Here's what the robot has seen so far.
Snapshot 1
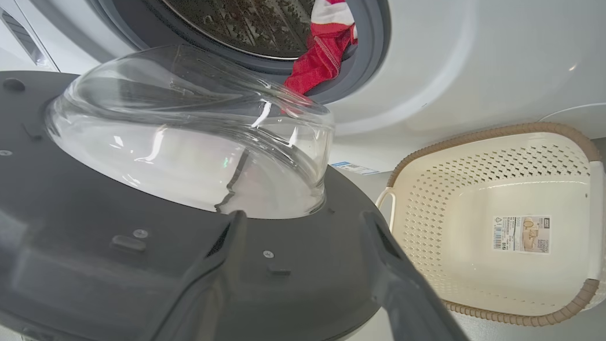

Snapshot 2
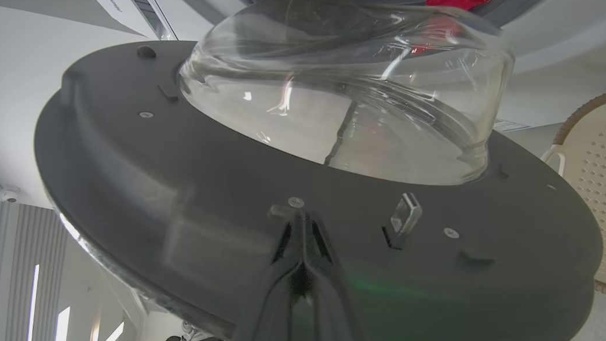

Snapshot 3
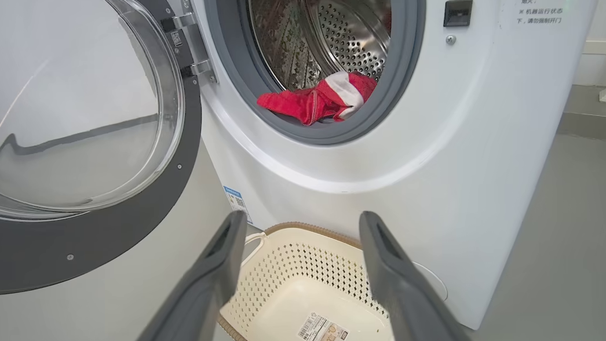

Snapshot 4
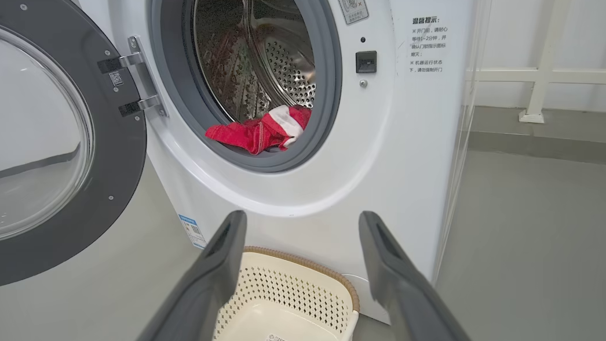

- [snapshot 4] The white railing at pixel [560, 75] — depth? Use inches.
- Approx. 38.0 inches.
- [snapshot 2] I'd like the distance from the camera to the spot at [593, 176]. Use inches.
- Approx. 14.2 inches.
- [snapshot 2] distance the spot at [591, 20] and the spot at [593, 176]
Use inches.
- Approx. 7.7 inches.
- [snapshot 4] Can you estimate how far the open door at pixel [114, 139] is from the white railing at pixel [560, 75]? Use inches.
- Approx. 51.0 inches.
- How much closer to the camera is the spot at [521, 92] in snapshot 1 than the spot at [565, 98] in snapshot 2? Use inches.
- 3.9 inches.
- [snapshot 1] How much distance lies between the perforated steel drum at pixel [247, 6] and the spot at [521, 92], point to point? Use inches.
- Approx. 21.7 inches.
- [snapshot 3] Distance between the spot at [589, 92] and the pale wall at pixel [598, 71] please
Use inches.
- Approx. 2.8 inches.
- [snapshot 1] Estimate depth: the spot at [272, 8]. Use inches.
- Approx. 25.7 inches.
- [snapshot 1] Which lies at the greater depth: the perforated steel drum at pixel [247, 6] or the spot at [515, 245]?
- The perforated steel drum at pixel [247, 6].
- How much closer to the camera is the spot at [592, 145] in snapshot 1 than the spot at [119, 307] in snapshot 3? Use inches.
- 12.8 inches.
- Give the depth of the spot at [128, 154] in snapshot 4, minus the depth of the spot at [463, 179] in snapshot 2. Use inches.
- 11.8 inches.
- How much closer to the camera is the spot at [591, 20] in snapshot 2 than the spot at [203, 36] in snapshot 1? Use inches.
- 7.6 inches.
